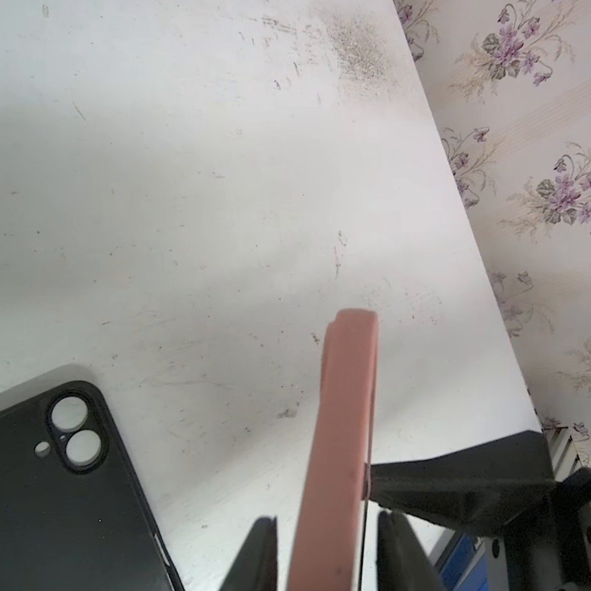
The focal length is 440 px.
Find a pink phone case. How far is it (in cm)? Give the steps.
Position in the image: (330, 522)
Opposite edges: (303, 495), (362, 501)
Size in the image = √((362 - 303)² + (501 - 495)²) = 59 px
Actual size ≈ 1.1 cm
Depth = focal length × actual size / size in the image = 440 × 1.1 / 59 = 8.2 cm
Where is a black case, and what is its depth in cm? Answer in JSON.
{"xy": [66, 572], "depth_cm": 21.1}
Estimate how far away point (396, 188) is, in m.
0.516
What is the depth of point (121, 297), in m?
0.264
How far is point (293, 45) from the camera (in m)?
0.446
